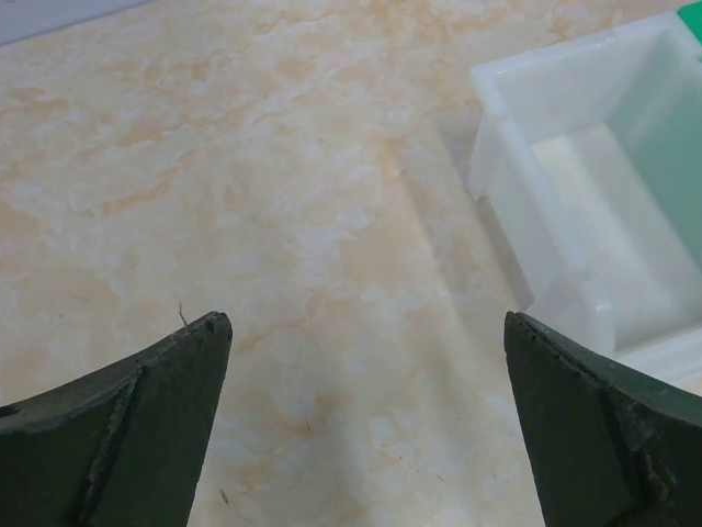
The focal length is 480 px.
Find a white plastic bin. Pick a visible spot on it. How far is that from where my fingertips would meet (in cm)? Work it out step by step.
Where the fingertips would meet: pixel (365, 325), depth ≈ 14.9 cm
White plastic bin: pixel (646, 189), depth ≈ 29.9 cm
Forward = object depth - fingertip depth = 29.9 - 14.9 = 15.0 cm
Right of the fingertips ≈ 17.9 cm
Down from the fingertips ≈ -6.6 cm
Straight-line distance = √(forward² + right² + down²) = √(15.0² + 17.9² + (-6.6)²) = 24.3 cm
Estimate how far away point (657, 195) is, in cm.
29.4
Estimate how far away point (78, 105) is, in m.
0.355
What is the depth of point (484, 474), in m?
0.246
